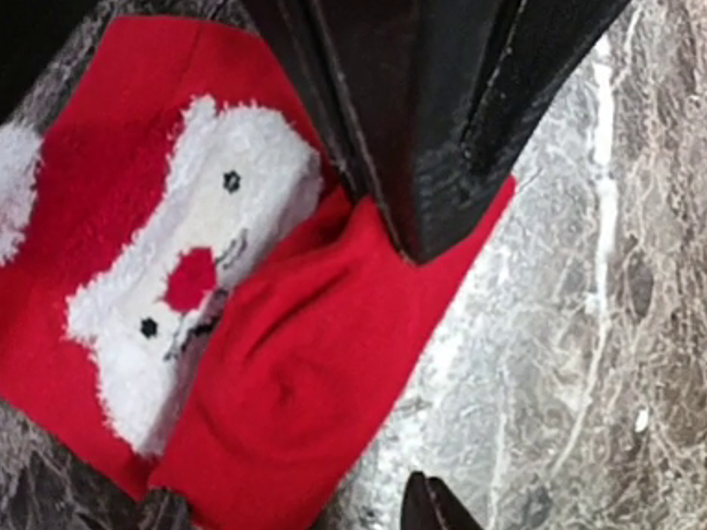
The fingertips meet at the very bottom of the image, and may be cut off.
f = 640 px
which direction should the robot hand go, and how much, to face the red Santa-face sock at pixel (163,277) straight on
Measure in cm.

left 2.4, then up 2.2

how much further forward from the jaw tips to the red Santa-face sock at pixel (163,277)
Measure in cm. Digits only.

3.3

